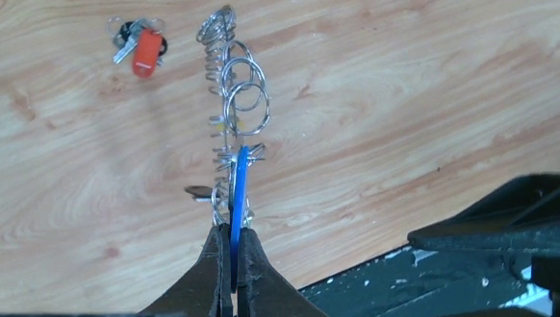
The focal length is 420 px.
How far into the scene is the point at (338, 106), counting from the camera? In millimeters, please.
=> 467
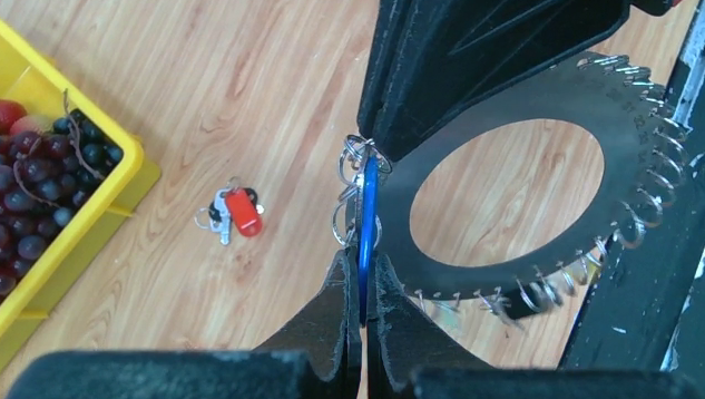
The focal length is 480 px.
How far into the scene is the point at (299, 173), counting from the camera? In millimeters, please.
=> 443
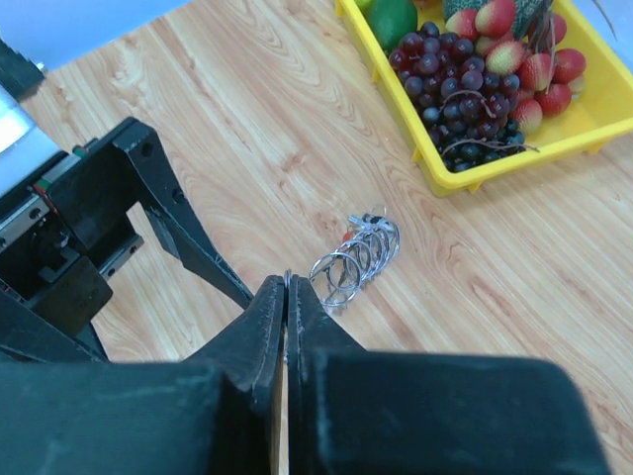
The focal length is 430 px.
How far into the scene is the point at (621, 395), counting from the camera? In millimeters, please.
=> 416
